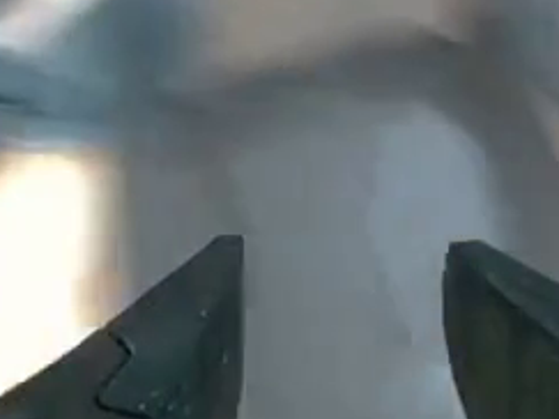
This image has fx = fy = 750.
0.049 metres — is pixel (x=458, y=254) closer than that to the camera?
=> no
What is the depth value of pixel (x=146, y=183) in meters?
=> 0.304
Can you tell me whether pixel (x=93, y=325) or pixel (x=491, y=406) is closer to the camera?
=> pixel (x=491, y=406)
